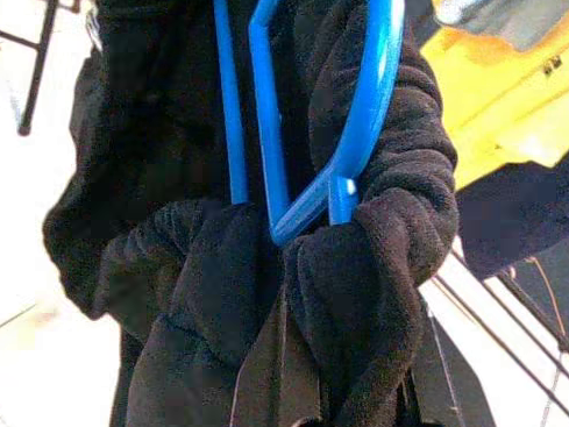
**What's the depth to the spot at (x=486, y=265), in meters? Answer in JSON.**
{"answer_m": 0.853}

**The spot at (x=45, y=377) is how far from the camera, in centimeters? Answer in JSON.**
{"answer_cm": 72.7}

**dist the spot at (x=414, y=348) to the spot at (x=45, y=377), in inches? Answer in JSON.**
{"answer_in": 31.5}

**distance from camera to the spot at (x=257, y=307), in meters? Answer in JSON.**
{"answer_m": 0.106}

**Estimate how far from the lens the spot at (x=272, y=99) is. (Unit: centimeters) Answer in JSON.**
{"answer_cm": 13.9}

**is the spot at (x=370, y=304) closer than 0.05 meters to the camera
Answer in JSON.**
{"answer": false}

